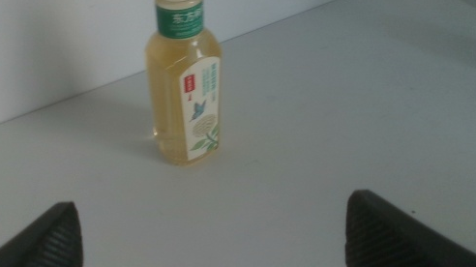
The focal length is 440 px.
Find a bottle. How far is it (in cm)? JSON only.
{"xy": [182, 49], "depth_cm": 37.1}
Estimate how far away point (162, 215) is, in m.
0.419
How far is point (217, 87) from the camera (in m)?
0.419
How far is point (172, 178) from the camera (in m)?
0.455
